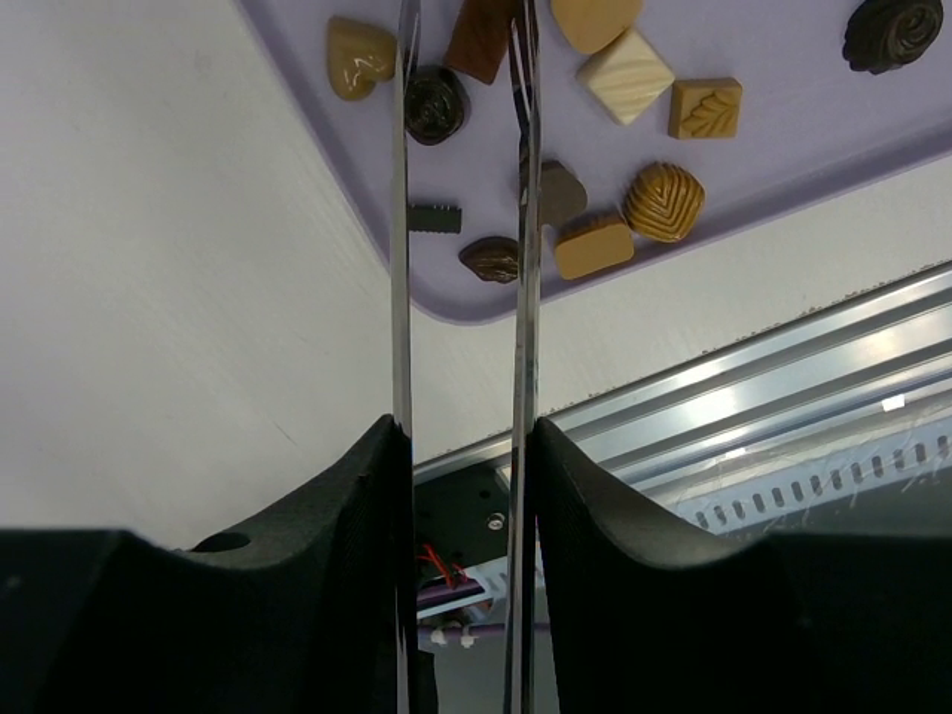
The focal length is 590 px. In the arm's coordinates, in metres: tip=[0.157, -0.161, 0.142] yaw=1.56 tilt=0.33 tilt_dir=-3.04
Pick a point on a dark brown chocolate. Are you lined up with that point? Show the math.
Dark brown chocolate: at (491, 259)
Where the gripper would land: (477, 255)
Gap right in the picture ≈ 0.006 m
Gap up in the picture ≈ -0.002 m
Picture right, in the arm's axes = (cos(yaw), sin(yaw)) = (cos(1.56), sin(1.56)) = (0.011, 1.000)
Picture up, in the arm's axes = (-sin(yaw), cos(yaw)) = (-1.000, 0.011)
Move = gap right · picture right + gap up · picture up = 0.006 · (0.011, 1.000) + (-0.002) · (-1.000, 0.011) = (0.002, 0.006) m
Target = tip + move = (0.157, -0.161) + (0.002, 0.006) = (0.159, -0.155) m
Length of the move = √(0.002² + 0.006²) = 0.006 m
Lined up (within 0.02 m)? 0.006 < 0.02, so yes
